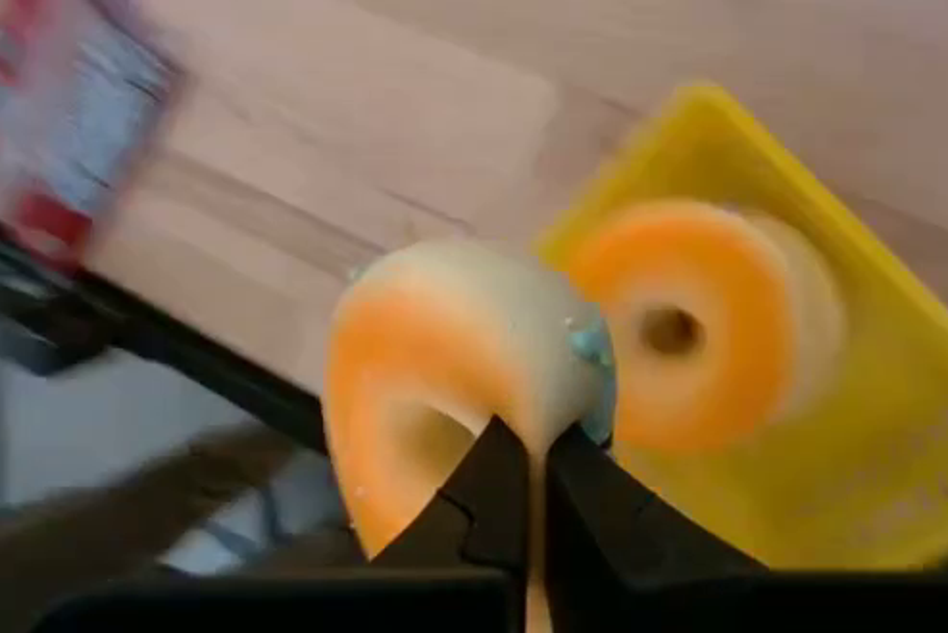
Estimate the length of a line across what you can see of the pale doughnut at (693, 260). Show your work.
Actual size ≈ 7.4 cm
Opposite edges: (676, 200), (747, 433)
Size in the image = sqrt((747 - 676)^2 + (433 - 200)^2) = 244 px
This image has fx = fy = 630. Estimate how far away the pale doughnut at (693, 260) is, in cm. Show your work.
Depth = focal length * actual size / size in the image = 630 * 7.4 / 244 = 19.1 cm
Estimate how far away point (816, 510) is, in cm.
23.7
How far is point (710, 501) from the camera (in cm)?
24.9
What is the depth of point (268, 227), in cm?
31.2
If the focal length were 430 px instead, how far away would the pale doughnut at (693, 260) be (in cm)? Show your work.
Depth = focal length * actual size / size in the image = 430 * 7.4 / 244 = 13.0 cm
